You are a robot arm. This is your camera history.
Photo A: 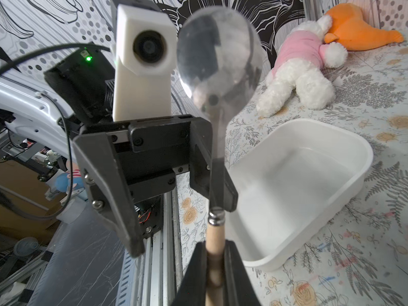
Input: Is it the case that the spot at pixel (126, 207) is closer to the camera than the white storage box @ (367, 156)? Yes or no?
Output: Yes.
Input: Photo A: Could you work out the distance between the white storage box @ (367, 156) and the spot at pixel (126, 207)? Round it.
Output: 28 cm.
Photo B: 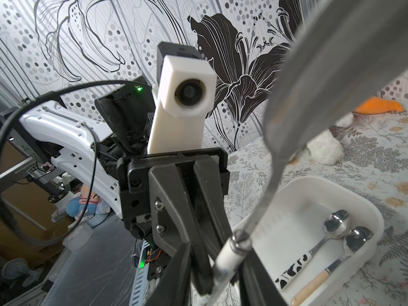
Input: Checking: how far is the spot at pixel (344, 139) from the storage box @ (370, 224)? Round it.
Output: 28 cm.
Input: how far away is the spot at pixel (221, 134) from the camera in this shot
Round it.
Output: 75 cm.
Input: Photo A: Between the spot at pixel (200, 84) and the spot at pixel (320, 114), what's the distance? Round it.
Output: 40 cm.
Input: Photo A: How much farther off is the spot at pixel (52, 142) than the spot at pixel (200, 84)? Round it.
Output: 28 cm.
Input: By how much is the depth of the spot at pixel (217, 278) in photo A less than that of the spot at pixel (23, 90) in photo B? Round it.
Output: 52 cm.
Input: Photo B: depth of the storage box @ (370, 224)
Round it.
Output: 25 cm.
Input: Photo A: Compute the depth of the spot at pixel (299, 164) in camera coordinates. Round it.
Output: 32 cm.
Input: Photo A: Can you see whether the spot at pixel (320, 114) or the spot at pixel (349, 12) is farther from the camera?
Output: The spot at pixel (349, 12).
